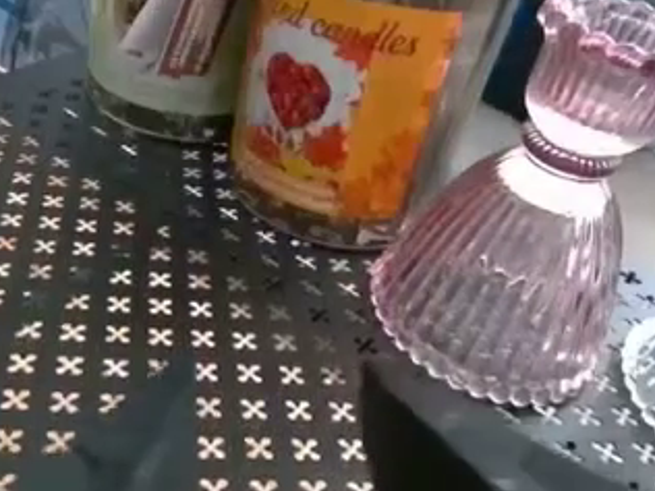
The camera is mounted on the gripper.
Operator: What's the distance from my viewpoint to pixel column 276, row 230?
a: 0.139 m b: 0.218 m
Robot: b: 0.218 m
Operator: Tell me how far into the scene pixel column 531, row 467 sits, measured from the camera.
a: 0.072 m b: 0.129 m
Robot: a: 0.072 m
Operator: farther from camera: pixel column 208, row 373 or pixel column 216, row 63?
a: pixel column 208, row 373 b: pixel column 216, row 63
Robot: b: pixel column 216, row 63
